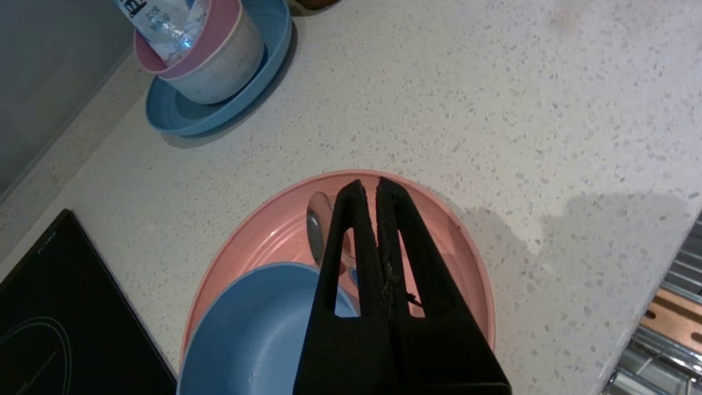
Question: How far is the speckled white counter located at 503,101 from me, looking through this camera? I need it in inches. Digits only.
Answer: 11.5

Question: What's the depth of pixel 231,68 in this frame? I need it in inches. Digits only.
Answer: 16.9

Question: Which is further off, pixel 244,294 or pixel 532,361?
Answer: pixel 244,294

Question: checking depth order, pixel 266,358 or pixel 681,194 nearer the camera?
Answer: pixel 681,194

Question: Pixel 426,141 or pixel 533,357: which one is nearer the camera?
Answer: pixel 533,357

